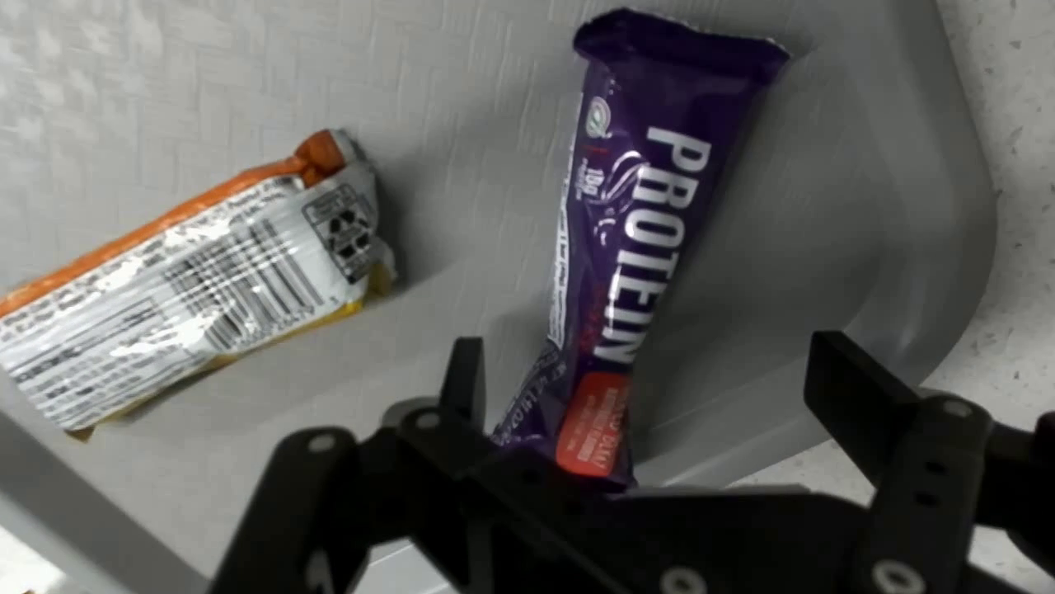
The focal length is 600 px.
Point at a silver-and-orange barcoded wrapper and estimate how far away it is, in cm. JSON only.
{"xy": [207, 284], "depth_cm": 14.8}
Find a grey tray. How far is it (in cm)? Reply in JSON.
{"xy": [470, 140], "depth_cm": 15.9}
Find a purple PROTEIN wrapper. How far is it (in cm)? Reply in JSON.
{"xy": [647, 235], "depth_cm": 14.3}
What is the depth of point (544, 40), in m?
0.148
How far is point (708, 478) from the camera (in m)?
0.189
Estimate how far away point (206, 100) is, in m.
0.155
